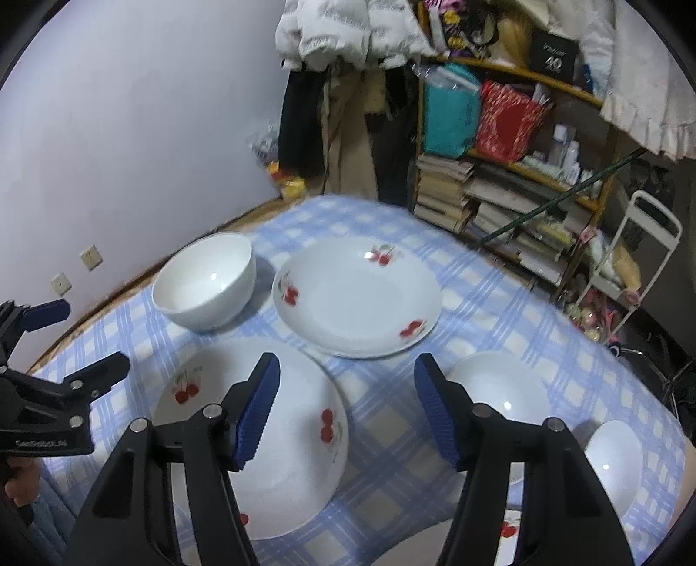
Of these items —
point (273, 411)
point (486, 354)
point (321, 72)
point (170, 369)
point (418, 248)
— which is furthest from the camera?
point (321, 72)

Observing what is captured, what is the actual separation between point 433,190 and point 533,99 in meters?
0.519

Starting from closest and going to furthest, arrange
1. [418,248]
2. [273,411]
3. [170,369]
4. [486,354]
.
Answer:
[486,354] < [273,411] < [170,369] < [418,248]

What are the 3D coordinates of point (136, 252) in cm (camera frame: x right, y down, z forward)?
(-90.0, -15.9, 88.1)

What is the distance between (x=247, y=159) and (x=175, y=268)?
36.26 inches

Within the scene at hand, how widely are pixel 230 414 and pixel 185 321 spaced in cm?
21.6

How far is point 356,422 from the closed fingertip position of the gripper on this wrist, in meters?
0.112

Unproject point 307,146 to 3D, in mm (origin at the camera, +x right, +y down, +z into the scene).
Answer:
(-148, -539, 902)

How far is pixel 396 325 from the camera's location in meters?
0.287

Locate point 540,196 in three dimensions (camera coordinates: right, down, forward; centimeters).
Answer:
(65.6, -31.6, 69.4)

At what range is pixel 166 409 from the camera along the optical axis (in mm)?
200

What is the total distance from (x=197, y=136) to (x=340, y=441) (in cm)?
111.7

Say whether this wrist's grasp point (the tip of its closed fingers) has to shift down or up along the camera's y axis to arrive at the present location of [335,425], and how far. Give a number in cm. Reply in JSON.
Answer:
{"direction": "down", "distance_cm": 7.2}

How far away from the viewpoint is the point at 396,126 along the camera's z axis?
2.962 feet

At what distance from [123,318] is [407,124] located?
3.582 feet

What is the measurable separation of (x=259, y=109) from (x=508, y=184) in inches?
40.40

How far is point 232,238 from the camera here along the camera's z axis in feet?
1.023

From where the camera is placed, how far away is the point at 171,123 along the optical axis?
2.315 ft

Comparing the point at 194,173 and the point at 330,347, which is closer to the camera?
the point at 330,347

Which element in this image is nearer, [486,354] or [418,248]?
[486,354]

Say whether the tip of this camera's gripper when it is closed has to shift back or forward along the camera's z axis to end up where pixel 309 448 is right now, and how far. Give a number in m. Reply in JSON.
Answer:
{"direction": "forward", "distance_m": 0.067}

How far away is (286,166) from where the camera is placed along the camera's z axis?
37.76 inches

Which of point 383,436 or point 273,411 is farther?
point 273,411

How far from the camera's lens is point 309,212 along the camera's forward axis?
0.478 meters

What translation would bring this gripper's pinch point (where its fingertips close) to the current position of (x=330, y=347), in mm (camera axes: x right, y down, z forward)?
(-17, 20, 130)

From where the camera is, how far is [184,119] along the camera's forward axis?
2.395 feet

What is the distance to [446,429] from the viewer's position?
6.9 cm
